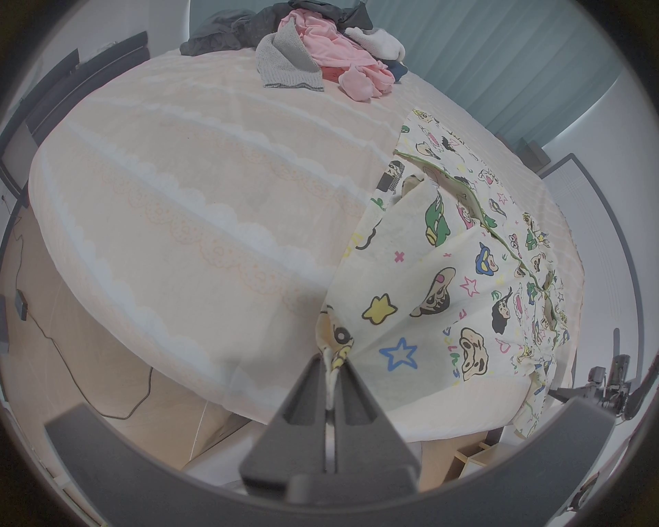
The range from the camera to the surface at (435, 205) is 12.0 centimetres.
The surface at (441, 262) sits 12.7 centimetres from the camera.
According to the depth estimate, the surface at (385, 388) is 9.1 centimetres from the camera.
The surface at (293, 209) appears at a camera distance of 11.7 centimetres.
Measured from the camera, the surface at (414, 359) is 10.1 centimetres away.
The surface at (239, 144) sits 12.2 centimetres from the camera.
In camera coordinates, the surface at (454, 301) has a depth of 12.7 centimetres.
